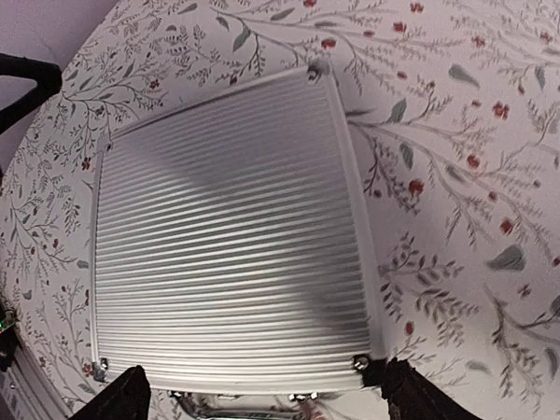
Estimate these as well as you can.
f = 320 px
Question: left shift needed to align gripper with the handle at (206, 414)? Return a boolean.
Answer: True

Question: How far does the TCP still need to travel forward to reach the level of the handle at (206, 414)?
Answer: Approximately 0.071 metres.

